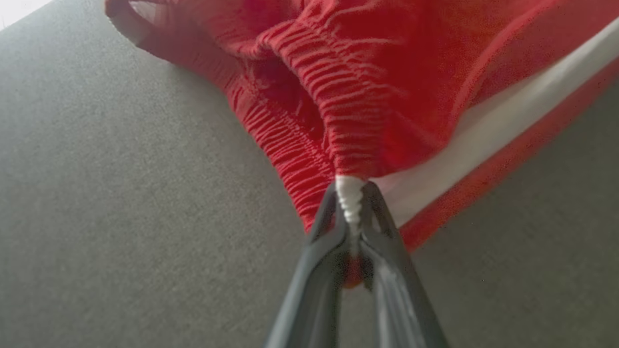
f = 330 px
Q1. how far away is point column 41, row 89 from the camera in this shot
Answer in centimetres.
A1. Around 22.6 cm.

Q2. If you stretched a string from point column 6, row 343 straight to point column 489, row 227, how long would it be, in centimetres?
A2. Around 21.7 cm.

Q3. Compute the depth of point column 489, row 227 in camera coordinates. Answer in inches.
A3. Around 5.0 in.

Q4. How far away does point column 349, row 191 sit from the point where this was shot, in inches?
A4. Around 3.5 in.

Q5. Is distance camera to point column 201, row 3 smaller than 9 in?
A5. Yes.

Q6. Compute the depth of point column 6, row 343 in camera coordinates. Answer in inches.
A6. Around 6.3 in.

